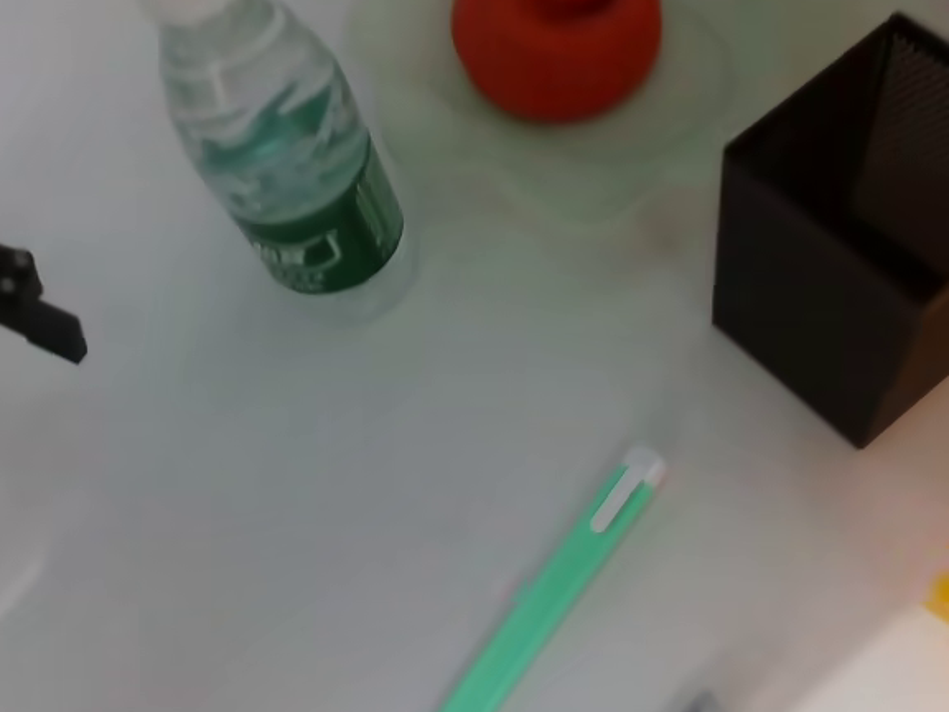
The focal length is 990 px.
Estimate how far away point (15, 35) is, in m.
0.53
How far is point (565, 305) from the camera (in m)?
0.39
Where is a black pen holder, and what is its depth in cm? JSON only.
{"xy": [850, 299], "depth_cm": 28.4}
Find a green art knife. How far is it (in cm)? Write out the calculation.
Location: (549, 602)
Edge pixels: (523, 589), (563, 618)
Apparent size = √((563 − 523)² + (618 − 589)²) = 49 px
Physical size ≈ 1.7 cm
Depth = focal length × physical size ÷ apparent size = 990 × 1.7 ÷ 49 = 34.3 cm
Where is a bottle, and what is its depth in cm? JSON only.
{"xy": [277, 157], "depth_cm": 31.6}
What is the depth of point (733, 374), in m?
0.37
